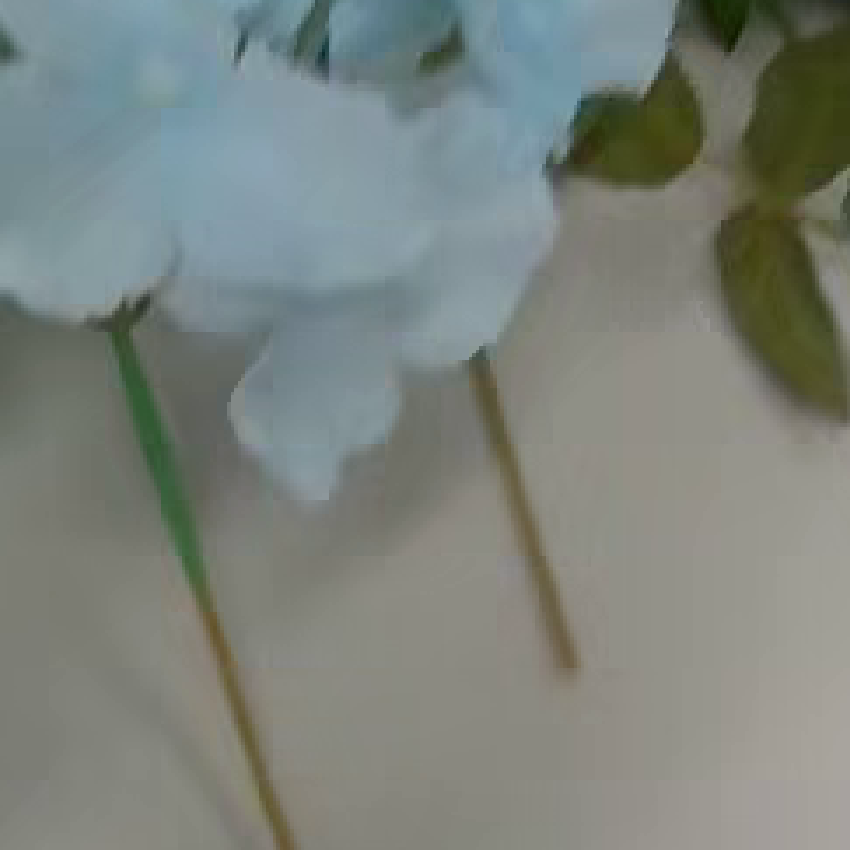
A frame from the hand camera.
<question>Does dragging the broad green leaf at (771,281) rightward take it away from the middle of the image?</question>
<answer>yes</answer>
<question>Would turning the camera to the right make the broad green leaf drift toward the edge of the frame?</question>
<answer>no</answer>
